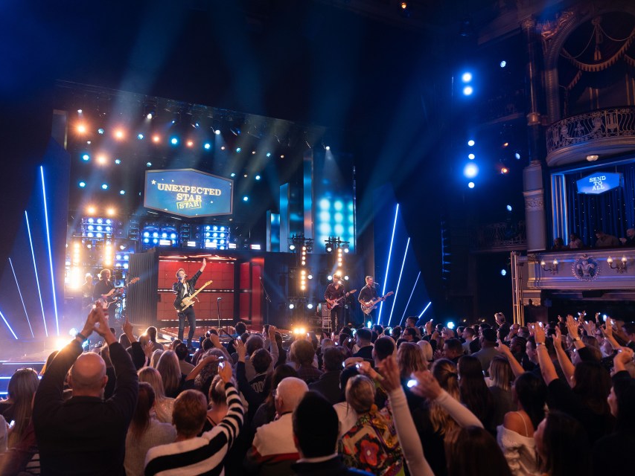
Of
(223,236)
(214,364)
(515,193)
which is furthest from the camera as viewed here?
(223,236)

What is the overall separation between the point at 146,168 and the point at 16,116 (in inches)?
530

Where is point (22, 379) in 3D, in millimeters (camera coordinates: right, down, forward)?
(-1895, 912, 2893)

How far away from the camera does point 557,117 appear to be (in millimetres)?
14596

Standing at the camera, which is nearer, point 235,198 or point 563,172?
point 563,172

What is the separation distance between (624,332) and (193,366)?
16.8 feet

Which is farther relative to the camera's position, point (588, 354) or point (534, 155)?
point (534, 155)

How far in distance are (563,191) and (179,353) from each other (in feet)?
44.5

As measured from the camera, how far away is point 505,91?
15.9 meters

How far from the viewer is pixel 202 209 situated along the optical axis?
65.8ft

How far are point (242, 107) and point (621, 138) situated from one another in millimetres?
10336

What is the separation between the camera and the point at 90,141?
18448 mm

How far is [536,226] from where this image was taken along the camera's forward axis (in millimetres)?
14693

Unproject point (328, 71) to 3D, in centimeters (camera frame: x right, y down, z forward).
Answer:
(31, -467, 1293)

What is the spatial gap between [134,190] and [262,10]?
37.8 feet

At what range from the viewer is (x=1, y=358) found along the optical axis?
24.7ft

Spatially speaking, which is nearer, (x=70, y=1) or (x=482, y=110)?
(x=70, y=1)

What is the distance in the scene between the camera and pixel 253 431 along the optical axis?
9.69 ft

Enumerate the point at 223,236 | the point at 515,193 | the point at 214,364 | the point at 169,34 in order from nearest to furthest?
1. the point at 214,364
2. the point at 169,34
3. the point at 515,193
4. the point at 223,236

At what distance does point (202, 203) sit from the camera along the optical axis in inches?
790

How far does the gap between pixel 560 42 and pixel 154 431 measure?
16340 millimetres

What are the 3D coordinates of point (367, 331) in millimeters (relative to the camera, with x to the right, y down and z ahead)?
(531, 1001, 4946)

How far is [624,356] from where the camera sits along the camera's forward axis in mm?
3169
